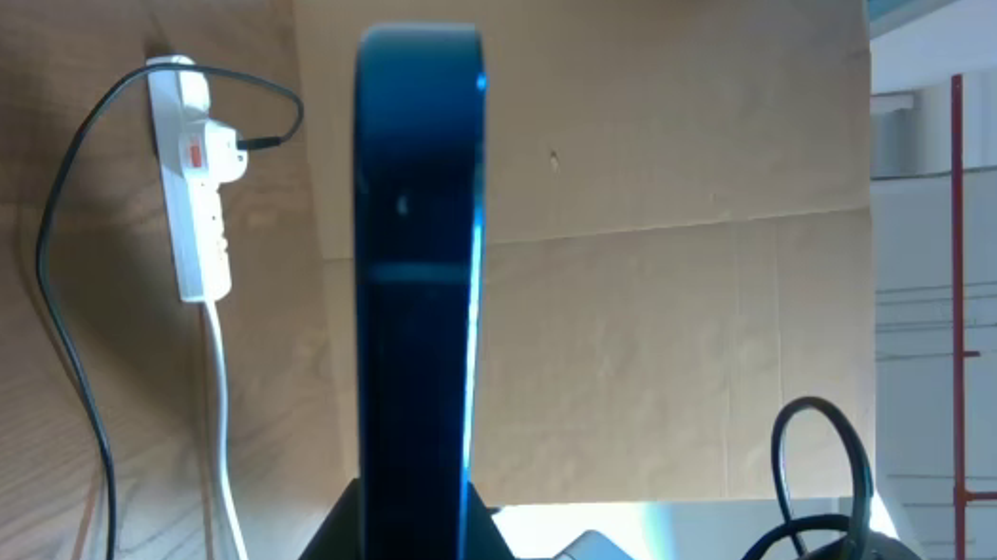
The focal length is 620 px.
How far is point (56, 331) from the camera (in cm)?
38.1
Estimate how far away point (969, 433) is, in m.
2.877
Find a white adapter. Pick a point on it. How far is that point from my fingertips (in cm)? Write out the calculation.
Where the fingertips would meet: pixel (412, 510), depth ≈ 9.5 cm
White adapter: pixel (200, 158), depth ≈ 49.3 cm
Ahead = object depth - fingertip depth = 49.3 - 9.5 = 39.8 cm
Right of the fingertips ≈ -17.4 cm
Down from the fingertips ≈ -14.1 cm
Straight-line distance = sqrt(ahead^2 + right^2 + down^2) = sqrt(39.8^2 + (-17.4)^2 + (-14.1)^2) = 45.7 cm
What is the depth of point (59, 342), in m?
0.382
